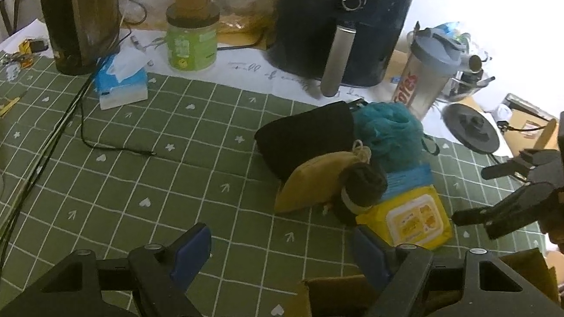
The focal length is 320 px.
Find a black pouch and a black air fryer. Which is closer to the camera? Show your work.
Black pouch: pixel (306, 141), depth ≈ 37.1 cm
Black air fryer: pixel (344, 11), depth ≈ 47.3 cm
Depths: 37.1 < 47.3
Closer: black pouch
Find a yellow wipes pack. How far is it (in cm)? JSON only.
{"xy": [414, 221], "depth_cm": 37.3}
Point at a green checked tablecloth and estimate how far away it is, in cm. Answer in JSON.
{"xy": [181, 171], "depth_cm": 41.1}
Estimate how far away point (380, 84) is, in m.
0.634
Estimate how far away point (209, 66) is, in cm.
57.6
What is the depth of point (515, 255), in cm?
23.2
